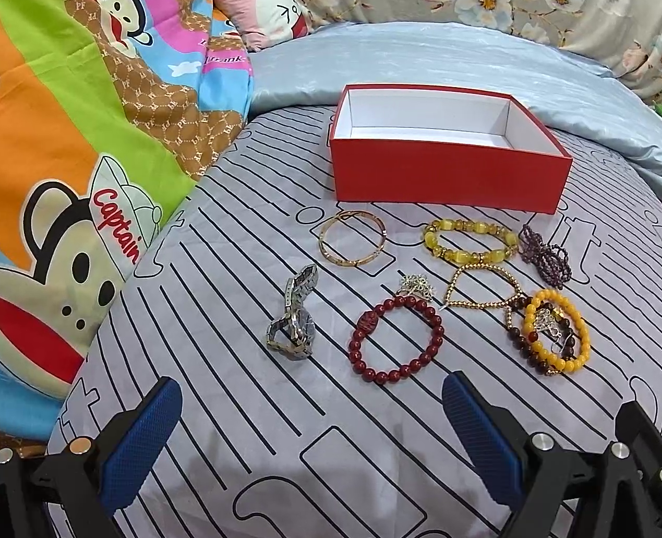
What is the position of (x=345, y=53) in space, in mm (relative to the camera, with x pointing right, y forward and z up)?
(43, 630, 504)

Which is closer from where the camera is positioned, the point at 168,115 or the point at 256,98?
the point at 168,115

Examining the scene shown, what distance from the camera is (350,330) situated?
0.21m

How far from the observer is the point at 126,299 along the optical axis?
0.797 ft

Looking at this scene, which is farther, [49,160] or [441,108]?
[441,108]

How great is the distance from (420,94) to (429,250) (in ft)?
0.80

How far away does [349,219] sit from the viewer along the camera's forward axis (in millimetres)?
283

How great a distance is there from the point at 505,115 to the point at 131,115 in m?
0.50

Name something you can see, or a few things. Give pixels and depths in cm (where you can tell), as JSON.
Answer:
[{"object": "empty red box", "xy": [449, 181], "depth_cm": 26.5}, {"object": "colourful cartoon blanket", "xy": [11, 178]}, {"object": "red bead bracelet", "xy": [395, 338]}, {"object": "yellow bead bracelet", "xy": [470, 247]}, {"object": "thin gold chain", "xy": [483, 290]}, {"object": "silver watch", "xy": [293, 322], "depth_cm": 21.5}]

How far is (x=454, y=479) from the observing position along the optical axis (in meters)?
0.14

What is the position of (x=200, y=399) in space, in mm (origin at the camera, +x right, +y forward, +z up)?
(-84, 183, -84)

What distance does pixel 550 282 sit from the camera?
0.708 feet

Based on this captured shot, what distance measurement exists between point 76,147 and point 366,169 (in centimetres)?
26.7

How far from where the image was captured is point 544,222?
0.26 meters

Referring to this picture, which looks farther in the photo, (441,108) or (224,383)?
(441,108)

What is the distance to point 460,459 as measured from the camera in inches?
5.74

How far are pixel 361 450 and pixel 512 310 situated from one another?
0.14 m

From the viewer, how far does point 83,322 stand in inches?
8.43
